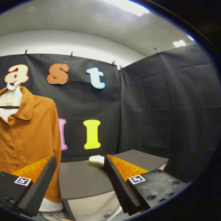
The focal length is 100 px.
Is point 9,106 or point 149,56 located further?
point 149,56

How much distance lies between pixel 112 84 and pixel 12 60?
43.39 inches

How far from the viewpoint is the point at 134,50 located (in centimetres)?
206.8

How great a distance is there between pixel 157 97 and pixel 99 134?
702 millimetres

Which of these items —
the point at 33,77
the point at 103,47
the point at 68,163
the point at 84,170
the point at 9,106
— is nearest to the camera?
the point at 9,106

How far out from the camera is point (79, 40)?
111.6 cm

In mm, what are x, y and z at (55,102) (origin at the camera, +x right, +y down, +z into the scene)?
(-443, -82, 733)

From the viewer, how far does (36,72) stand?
25.10 inches

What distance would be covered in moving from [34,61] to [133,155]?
117.3 cm

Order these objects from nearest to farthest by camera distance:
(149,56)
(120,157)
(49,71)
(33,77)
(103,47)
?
1. (120,157)
2. (33,77)
3. (49,71)
4. (149,56)
5. (103,47)

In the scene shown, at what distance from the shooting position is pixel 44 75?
0.69 meters

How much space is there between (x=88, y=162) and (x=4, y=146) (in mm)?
412

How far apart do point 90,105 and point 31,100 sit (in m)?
0.64

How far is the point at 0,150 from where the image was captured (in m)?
0.17

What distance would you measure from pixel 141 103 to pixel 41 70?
1039 millimetres

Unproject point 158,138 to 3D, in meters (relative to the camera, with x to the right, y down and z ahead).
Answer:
(0.470, 0.279, 0.842)

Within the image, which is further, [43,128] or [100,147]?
[100,147]

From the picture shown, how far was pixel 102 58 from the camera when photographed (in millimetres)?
1187

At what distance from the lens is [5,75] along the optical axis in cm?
43.3

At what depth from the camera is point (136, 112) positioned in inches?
41.79

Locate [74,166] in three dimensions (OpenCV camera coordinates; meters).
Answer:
(-0.149, 0.312, 0.389)

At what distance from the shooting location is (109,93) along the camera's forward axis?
1077 mm

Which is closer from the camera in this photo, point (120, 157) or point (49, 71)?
point (120, 157)
